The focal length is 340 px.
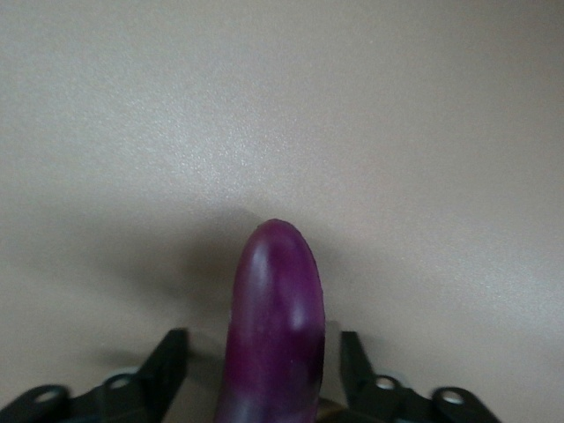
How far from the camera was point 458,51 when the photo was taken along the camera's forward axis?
0.171 meters

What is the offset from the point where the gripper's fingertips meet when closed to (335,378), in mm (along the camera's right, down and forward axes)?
(35, 19, 4)

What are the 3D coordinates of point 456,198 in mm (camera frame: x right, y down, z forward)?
(88, -9, 174)

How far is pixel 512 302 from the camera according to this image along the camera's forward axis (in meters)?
0.185

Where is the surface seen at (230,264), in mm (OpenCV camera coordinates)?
(-25, 22, 155)

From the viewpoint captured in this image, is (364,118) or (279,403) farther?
(364,118)

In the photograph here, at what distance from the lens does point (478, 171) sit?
17.6 cm

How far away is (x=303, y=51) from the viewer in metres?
0.156

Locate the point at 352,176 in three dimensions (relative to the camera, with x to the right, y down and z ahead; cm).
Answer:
(3.2, -1.8, 16.3)

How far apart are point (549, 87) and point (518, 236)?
0.267ft

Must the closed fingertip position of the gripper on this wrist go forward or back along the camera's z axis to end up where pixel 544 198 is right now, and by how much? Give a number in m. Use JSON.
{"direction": "forward", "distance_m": 0.021}

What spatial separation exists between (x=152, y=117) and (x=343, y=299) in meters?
0.120

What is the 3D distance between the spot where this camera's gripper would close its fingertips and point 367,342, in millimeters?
52

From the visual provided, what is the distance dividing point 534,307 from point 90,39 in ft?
0.840

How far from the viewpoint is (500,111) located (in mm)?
177

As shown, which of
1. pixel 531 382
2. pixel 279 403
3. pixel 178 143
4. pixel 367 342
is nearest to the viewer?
pixel 279 403

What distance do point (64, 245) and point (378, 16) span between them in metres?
0.175

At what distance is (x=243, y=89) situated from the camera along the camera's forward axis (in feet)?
0.499

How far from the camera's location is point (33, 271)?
5.47 inches

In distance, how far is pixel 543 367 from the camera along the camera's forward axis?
191mm

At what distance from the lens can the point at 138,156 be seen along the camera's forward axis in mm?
145

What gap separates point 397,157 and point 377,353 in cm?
9.8

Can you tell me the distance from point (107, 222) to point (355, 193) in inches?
4.41

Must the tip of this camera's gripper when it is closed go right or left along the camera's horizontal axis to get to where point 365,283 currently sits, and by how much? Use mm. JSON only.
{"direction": "right", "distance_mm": 50}

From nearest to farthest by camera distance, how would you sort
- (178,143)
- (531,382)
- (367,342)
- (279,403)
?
(279,403) → (178,143) → (367,342) → (531,382)

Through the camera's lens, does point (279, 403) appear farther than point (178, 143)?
No

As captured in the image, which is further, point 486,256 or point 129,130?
point 486,256
